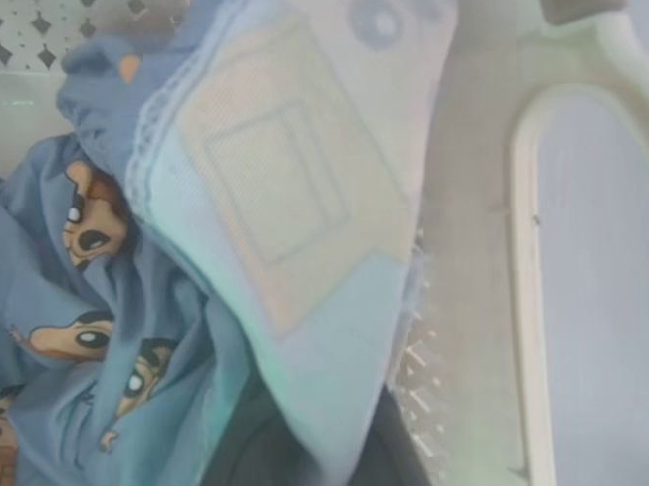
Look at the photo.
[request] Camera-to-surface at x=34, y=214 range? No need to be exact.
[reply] 14 cm
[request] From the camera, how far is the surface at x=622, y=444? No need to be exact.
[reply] 31 cm
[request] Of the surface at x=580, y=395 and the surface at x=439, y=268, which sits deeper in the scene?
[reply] the surface at x=580, y=395
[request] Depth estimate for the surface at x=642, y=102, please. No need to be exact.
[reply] 8 cm
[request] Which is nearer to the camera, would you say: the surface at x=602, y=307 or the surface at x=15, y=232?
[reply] the surface at x=15, y=232
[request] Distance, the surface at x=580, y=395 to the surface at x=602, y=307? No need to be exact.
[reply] 6 cm
